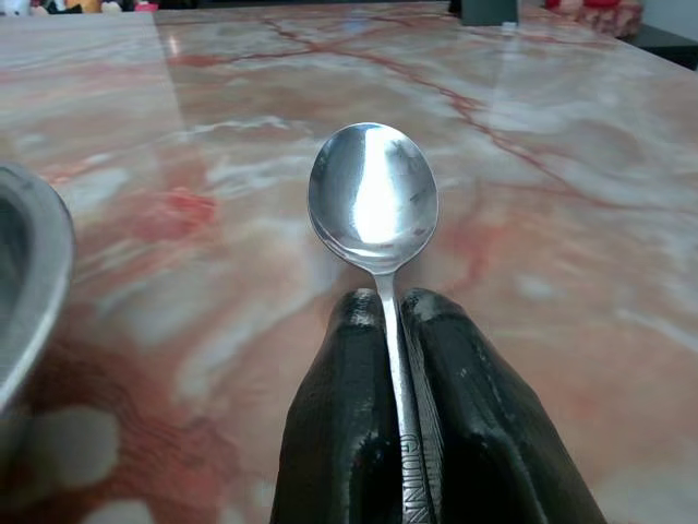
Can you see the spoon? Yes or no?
Yes.
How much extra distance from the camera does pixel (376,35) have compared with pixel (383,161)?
Approx. 34.5 centimeters.
